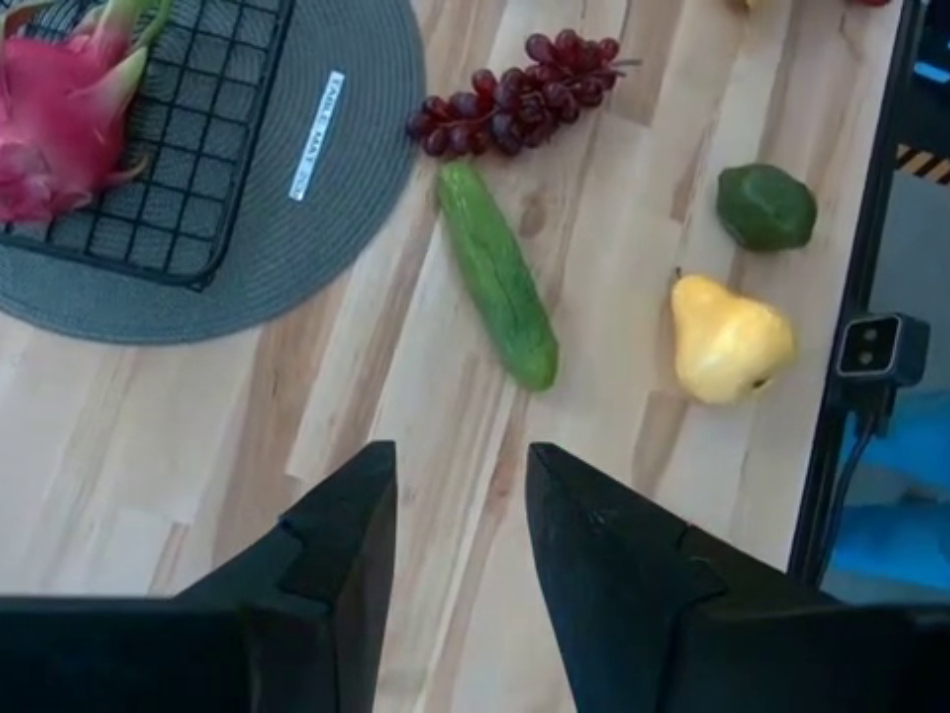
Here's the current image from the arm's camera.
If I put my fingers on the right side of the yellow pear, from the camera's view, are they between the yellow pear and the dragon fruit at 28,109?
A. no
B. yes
A
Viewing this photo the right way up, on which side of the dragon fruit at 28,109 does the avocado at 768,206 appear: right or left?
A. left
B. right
B
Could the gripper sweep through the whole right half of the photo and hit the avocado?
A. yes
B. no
A
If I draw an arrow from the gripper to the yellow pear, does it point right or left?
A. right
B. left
A
